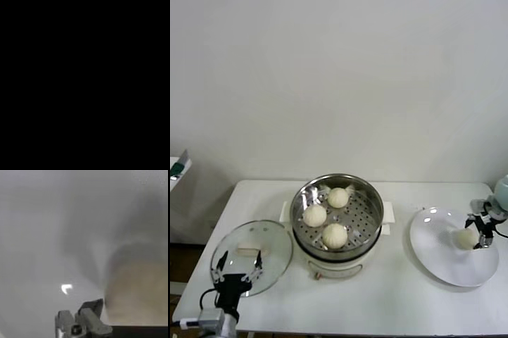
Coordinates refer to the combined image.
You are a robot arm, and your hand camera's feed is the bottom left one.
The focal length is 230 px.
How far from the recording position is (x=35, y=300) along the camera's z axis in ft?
0.843

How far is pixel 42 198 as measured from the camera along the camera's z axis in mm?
248

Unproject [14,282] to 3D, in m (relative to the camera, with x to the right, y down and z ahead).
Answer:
(-0.069, 0.029, 0.256)

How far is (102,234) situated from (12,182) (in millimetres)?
102

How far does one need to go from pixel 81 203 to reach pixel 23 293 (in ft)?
0.370

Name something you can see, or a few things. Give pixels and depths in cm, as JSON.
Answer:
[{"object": "plate", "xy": [27, 226], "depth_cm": 25.1}]

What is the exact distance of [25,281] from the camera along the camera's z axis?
256mm

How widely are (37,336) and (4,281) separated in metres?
0.068

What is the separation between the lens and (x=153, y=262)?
9.55 inches

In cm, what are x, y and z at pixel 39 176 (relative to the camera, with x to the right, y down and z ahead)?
(-4.3, -7.8, 24.4)

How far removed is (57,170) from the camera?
0.243 m

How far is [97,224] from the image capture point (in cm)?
24.7

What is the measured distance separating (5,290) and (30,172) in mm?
123

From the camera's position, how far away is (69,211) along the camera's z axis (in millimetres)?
248

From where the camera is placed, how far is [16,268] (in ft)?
0.838
